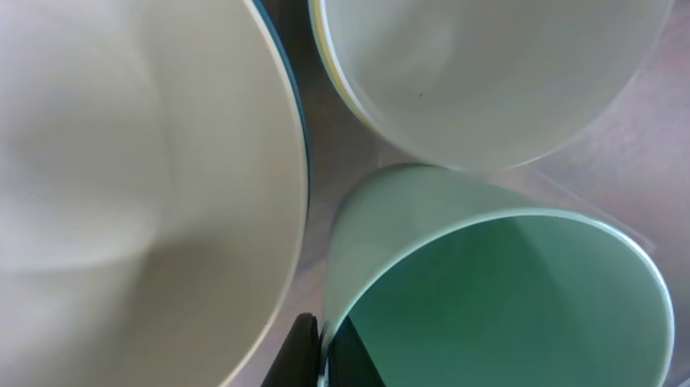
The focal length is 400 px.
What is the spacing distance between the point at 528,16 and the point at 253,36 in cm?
11.7

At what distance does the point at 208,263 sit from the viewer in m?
0.156

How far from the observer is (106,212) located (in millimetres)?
155

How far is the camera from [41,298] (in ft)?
0.510

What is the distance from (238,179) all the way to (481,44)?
11.7cm

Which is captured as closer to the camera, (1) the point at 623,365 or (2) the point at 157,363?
(1) the point at 623,365

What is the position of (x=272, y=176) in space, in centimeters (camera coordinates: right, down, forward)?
(-2.5, -0.6, 13.6)

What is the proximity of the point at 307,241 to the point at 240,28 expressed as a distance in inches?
4.83

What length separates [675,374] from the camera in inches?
13.57

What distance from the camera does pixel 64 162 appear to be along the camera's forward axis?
145 mm

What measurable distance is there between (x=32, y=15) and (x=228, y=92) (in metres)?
0.068

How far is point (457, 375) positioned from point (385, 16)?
14.1 cm

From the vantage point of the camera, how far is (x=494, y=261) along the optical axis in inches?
6.18

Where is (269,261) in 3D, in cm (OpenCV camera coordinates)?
(-2.7, 2.4, 13.9)

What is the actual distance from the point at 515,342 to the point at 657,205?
200mm

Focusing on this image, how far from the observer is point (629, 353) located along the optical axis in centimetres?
10.8

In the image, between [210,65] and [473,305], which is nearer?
[210,65]

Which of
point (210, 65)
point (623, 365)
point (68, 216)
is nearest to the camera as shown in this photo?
point (623, 365)

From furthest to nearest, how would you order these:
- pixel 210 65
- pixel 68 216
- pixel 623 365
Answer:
pixel 68 216 > pixel 210 65 > pixel 623 365

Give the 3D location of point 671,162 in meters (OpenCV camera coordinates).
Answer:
(0.205, -0.020, 0.257)

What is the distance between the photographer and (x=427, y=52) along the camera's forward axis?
6.94 inches

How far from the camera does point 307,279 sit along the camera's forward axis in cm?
21.9

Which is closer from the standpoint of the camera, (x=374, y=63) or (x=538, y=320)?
(x=538, y=320)
